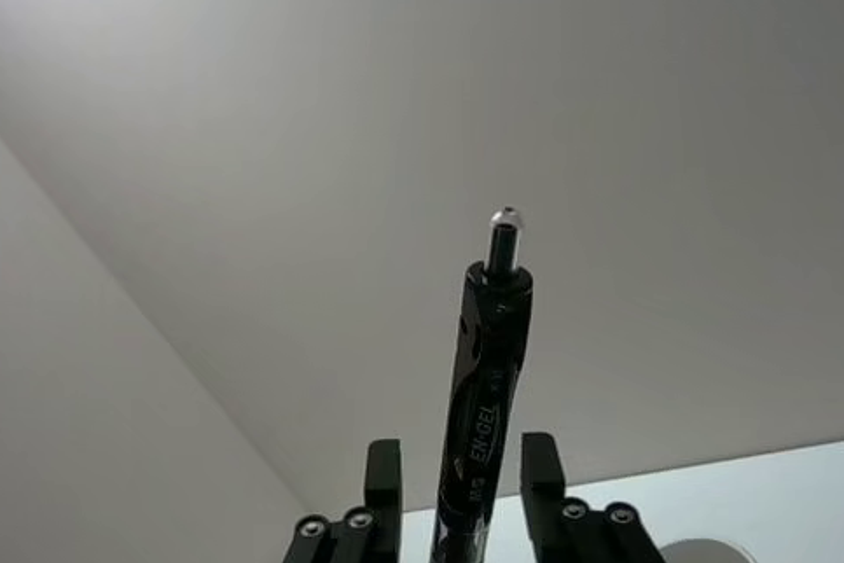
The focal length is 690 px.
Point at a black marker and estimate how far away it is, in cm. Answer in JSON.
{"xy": [493, 327], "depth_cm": 12.6}
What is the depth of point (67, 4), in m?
0.676
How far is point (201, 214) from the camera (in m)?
0.741
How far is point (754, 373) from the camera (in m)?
0.511
